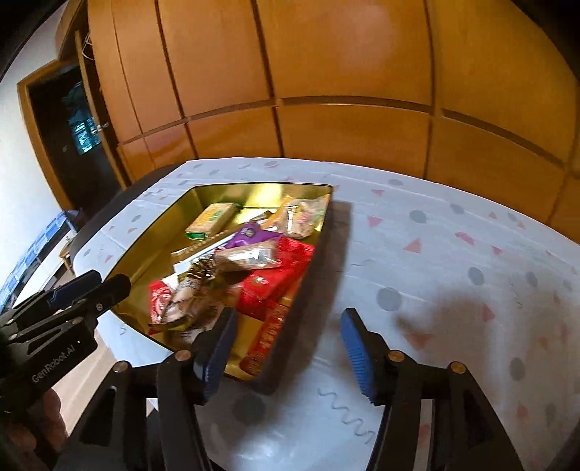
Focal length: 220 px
which nearer the spot at column 172, row 147 or the spot at column 367, row 181: the spot at column 367, row 181
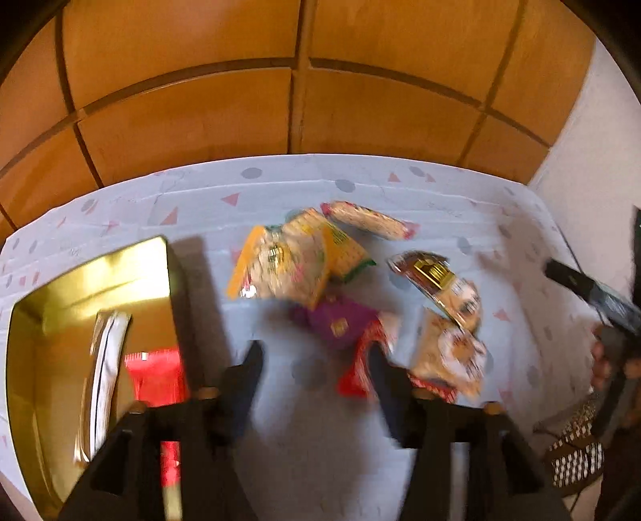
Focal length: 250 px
which nearer the spot at column 400, row 150 or the spot at column 150, row 227: the spot at column 150, row 227
